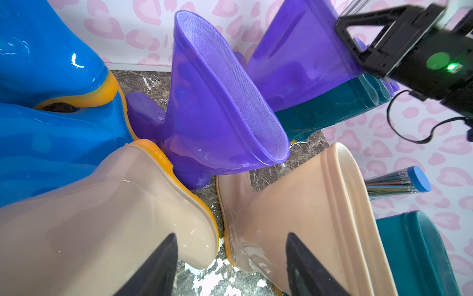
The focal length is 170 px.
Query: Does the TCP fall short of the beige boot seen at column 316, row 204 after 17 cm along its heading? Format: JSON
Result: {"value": false}
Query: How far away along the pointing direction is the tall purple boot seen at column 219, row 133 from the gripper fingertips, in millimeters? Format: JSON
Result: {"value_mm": 97}
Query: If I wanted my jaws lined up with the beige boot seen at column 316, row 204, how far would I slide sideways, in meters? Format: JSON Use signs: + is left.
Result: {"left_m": -0.094}
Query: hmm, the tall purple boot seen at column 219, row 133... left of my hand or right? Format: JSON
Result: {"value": "left"}
